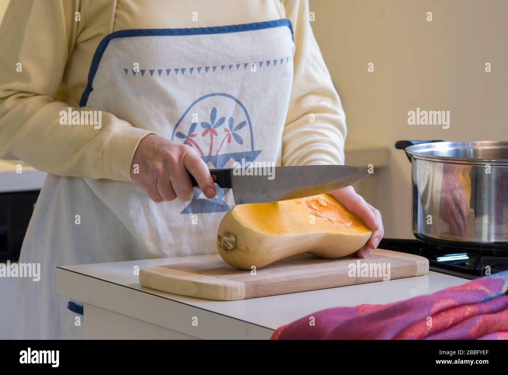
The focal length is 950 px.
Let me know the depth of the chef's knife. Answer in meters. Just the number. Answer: 1.41
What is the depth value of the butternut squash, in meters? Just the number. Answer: 1.42
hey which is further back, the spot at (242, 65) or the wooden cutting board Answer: spot at (242, 65)
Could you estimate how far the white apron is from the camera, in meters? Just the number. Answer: 1.59
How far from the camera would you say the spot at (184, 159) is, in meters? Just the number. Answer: 1.42
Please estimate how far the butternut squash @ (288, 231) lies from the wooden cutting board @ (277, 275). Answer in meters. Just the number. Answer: 0.09
